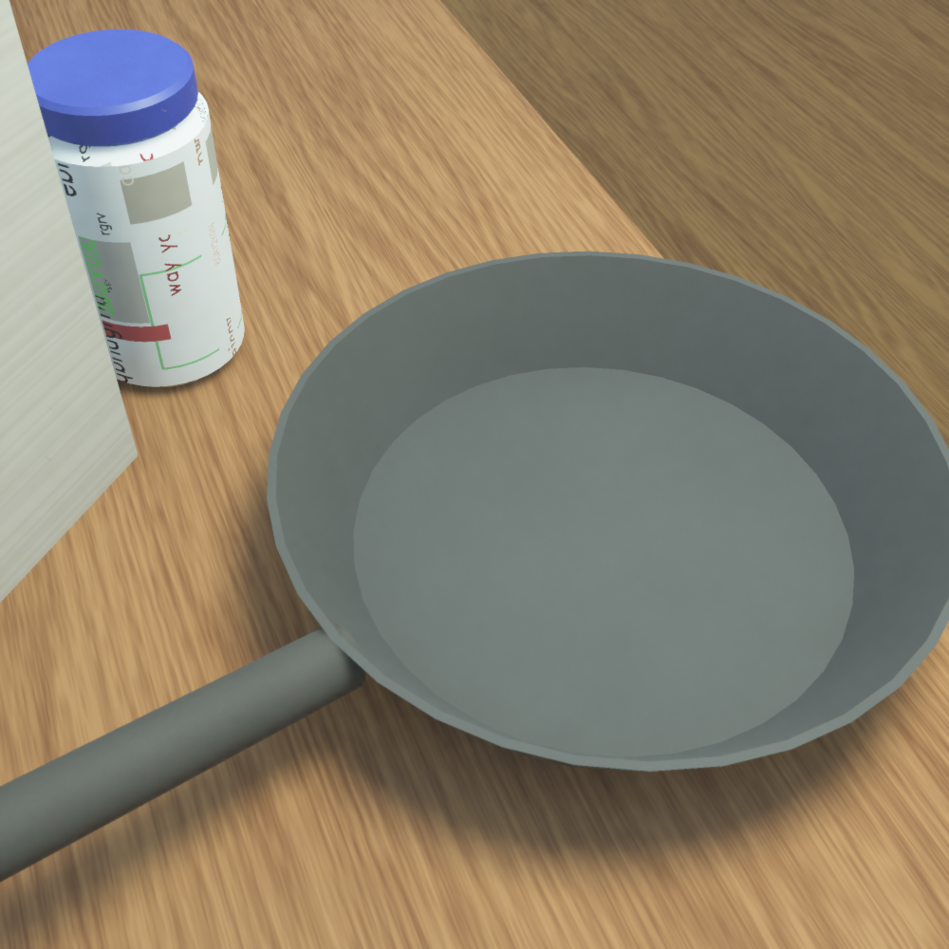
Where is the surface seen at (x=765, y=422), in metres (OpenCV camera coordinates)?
(0.120, -0.021, 0.472)

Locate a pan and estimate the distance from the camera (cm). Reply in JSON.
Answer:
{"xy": [571, 533], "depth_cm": 43.0}

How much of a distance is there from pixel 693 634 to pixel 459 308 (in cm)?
16.6

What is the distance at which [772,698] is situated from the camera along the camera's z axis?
1.257 feet

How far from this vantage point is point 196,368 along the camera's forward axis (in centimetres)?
47.7

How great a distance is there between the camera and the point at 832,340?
1.478 ft

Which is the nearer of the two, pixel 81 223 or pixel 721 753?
pixel 721 753

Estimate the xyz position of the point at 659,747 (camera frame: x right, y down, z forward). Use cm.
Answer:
(6.0, 8.8, 37.0)

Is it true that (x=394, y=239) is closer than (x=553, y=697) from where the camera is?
No

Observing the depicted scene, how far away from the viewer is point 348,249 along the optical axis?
55.4 centimetres

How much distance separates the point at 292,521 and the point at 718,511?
16.3cm

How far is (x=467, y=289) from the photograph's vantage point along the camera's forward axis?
473mm

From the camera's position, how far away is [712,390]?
48.3 centimetres

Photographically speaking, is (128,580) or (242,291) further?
(242,291)

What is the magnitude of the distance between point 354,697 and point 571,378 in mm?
176

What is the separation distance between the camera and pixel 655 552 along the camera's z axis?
1.394 feet

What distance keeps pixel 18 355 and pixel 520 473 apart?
7.38 inches

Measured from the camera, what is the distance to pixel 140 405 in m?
0.478
